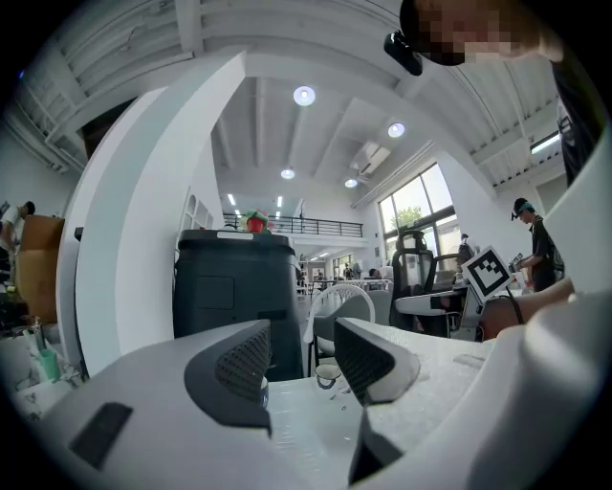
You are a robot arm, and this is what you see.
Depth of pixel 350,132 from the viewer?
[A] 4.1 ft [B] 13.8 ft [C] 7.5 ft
B

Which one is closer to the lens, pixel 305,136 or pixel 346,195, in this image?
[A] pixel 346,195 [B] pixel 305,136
B

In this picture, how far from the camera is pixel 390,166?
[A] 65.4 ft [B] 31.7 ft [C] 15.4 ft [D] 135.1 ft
C

